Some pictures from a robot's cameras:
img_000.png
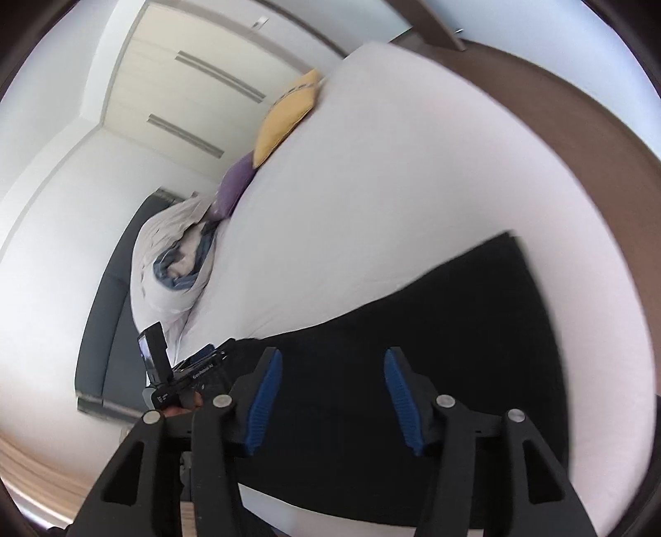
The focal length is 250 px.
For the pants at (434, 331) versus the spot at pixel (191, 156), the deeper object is the spot at pixel (191, 156).
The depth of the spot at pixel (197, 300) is 954 millimeters.
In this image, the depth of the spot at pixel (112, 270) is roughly 1352 millimeters.
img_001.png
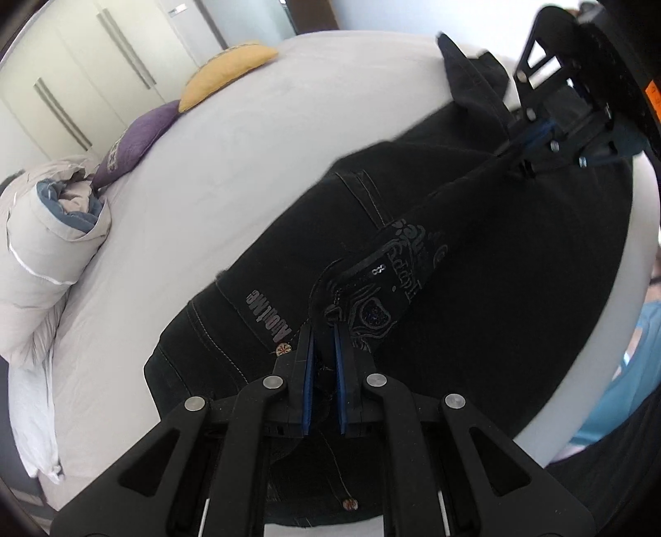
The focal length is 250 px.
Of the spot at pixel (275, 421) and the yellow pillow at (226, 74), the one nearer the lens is the spot at pixel (275, 421).
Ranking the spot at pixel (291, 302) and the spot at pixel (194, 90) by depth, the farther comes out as the spot at pixel (194, 90).
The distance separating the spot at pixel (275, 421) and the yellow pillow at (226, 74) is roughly 1227 millimeters.
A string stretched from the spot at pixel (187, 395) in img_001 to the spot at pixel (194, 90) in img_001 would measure 1219 millimeters.
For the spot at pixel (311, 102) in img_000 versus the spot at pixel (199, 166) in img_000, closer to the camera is the spot at pixel (311, 102) in img_000.
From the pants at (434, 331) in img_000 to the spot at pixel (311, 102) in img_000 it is 918 millimeters.
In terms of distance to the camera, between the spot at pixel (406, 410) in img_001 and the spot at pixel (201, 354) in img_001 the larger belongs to the spot at pixel (201, 354) in img_001.
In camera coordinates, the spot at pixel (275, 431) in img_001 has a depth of 68 millimeters.
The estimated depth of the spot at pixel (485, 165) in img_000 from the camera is 234 millimeters.
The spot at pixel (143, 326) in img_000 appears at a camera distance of 909 millimeters.
